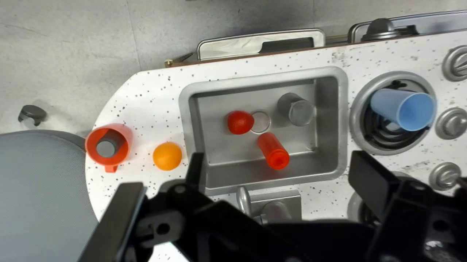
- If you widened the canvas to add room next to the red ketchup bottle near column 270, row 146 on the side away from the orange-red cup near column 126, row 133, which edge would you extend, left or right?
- Right.
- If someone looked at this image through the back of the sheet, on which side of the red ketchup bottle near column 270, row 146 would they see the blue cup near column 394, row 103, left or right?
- Left.
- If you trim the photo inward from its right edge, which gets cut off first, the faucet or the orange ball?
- The faucet.
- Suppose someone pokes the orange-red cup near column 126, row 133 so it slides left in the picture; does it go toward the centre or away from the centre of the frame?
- Away from the centre.
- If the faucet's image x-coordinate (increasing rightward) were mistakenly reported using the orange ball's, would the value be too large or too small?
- Too small.
